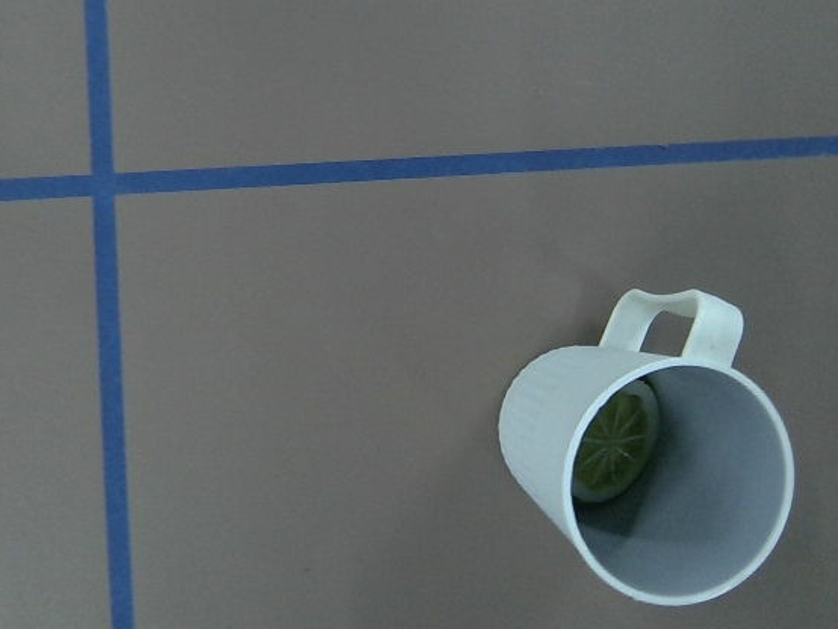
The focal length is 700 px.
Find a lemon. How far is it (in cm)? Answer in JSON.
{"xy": [617, 440], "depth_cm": 32.0}
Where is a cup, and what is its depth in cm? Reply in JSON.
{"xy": [702, 516], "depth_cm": 27.7}
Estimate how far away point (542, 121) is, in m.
0.335
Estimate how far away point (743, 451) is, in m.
0.266
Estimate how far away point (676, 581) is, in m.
0.247
